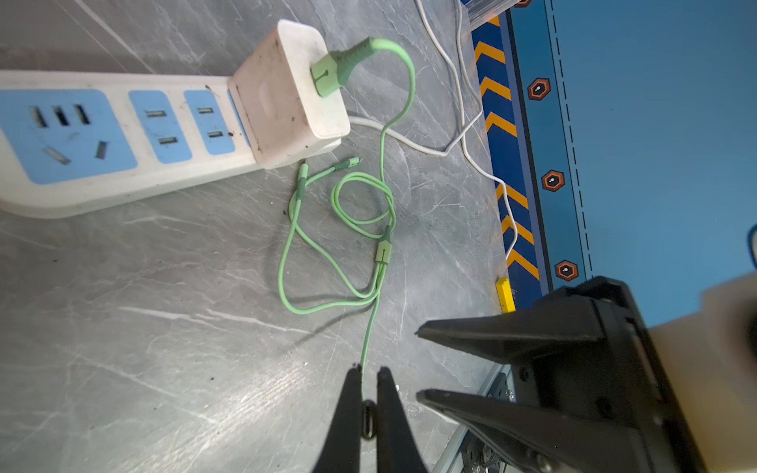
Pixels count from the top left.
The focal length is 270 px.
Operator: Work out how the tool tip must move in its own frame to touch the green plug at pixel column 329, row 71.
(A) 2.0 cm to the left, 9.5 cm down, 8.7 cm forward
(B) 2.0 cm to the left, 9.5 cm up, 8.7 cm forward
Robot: B
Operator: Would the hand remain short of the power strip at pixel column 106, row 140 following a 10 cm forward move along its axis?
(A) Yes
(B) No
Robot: B
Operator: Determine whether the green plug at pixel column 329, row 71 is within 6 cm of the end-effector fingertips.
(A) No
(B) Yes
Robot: A
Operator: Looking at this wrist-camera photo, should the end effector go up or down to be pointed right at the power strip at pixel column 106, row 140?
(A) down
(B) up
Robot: B
